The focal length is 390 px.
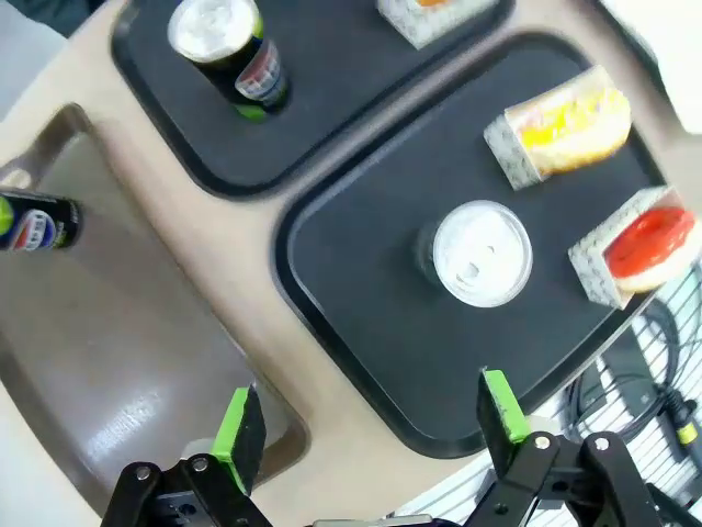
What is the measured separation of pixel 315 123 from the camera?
301 millimetres

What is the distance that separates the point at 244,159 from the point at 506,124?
0.674ft

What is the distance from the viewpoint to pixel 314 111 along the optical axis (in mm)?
300

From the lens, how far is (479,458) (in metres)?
0.491

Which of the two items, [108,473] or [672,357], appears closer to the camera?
[108,473]

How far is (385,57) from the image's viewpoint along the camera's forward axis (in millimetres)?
294

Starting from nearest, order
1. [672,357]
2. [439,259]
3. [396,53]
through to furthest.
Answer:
[439,259] → [396,53] → [672,357]

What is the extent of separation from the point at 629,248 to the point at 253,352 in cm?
31.5

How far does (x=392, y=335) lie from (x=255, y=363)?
11.7cm

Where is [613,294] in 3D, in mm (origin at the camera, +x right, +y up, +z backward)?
(203, -9, -271)

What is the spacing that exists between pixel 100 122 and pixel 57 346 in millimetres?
227

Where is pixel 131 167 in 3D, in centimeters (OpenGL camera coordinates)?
(-20.5, 10.5, -30.5)

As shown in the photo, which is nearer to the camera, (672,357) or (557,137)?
(557,137)

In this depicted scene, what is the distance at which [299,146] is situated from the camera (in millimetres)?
303

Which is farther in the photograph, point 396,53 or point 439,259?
point 396,53

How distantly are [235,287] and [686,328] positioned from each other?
0.646 metres

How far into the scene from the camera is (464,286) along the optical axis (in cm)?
20.1

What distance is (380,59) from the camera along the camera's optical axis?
0.966 feet

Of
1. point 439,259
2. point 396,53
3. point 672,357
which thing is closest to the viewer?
point 439,259

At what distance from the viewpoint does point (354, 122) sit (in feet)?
0.987

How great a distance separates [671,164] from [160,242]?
1.635 feet

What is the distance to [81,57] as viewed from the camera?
0.292 meters

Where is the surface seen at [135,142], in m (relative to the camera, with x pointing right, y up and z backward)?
(-0.202, 0.128, -0.303)
